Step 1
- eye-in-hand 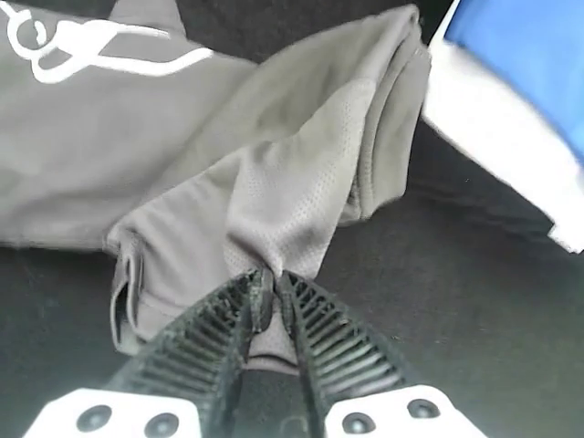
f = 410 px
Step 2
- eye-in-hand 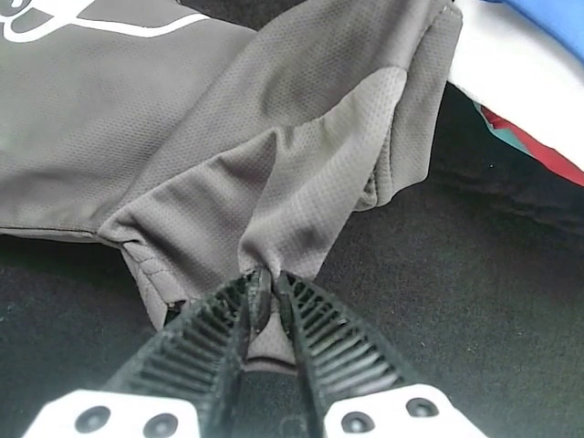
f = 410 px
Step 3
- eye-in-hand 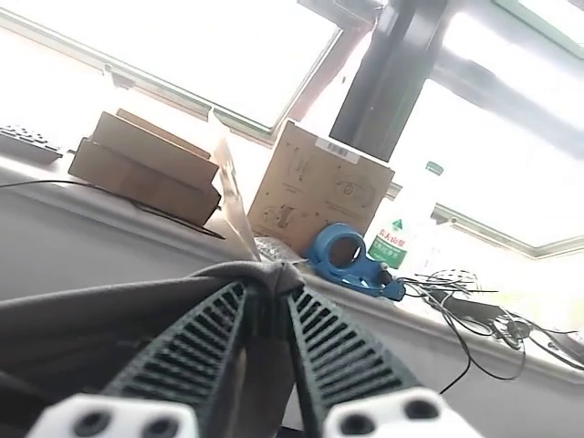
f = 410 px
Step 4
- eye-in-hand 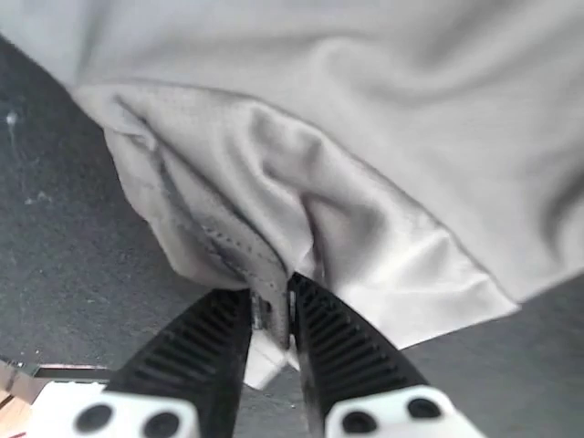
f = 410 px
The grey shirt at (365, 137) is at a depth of 0.13 m.
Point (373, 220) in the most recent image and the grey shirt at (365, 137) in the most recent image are 0.03 m apart.
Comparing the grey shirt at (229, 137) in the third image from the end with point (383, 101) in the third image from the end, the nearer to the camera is point (383, 101) in the third image from the end.
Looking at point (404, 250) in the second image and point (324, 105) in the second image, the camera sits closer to point (324, 105) in the second image.
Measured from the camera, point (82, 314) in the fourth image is 0.22 m away.
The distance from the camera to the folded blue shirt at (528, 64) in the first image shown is 0.18 m.
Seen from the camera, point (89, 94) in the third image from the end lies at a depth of 0.17 m.
